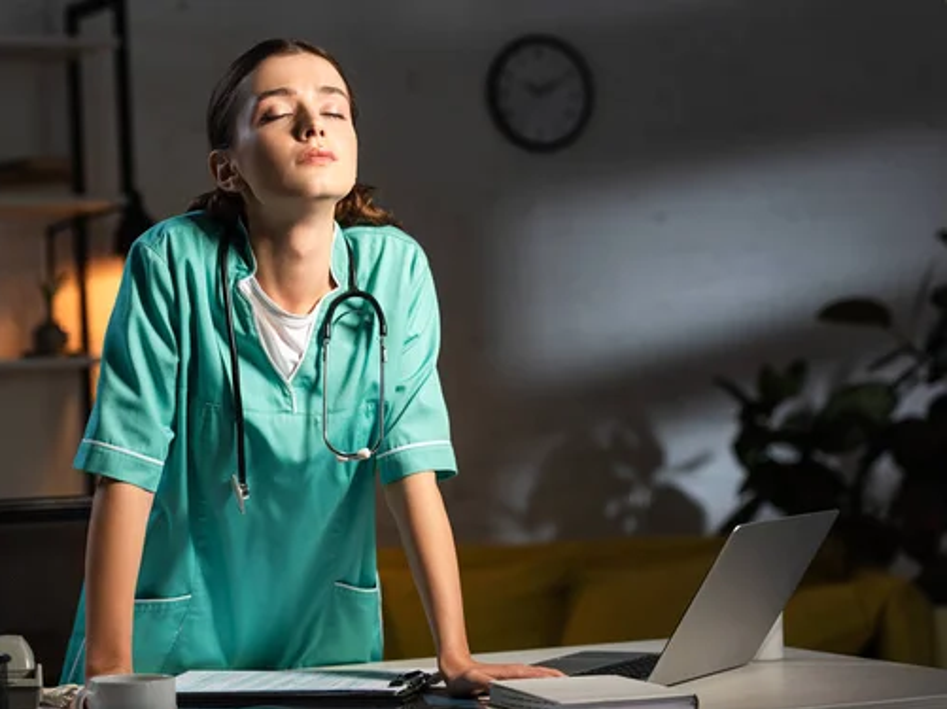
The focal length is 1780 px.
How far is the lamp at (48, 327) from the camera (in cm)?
419.9
